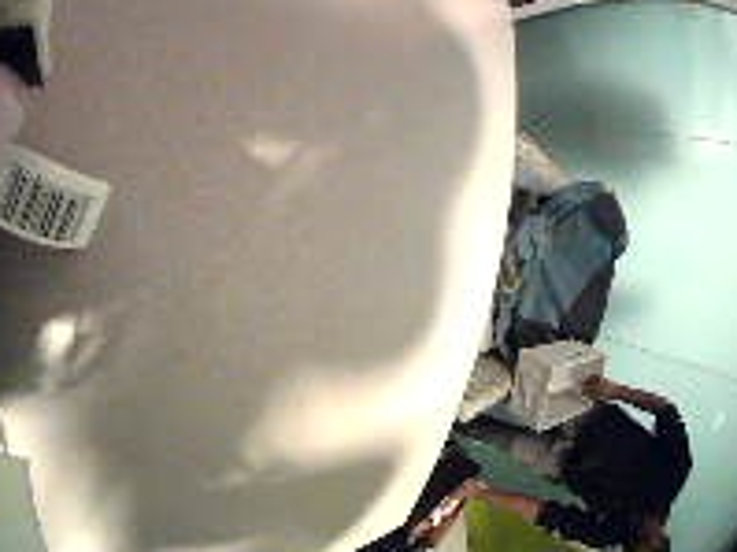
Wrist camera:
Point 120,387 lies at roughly 3.3 inches from the camera.
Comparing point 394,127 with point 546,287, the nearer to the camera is point 394,127.
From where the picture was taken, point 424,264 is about 7.3 inches away.
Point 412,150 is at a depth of 6.2 inches.
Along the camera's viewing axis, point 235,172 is 3.8 inches out.
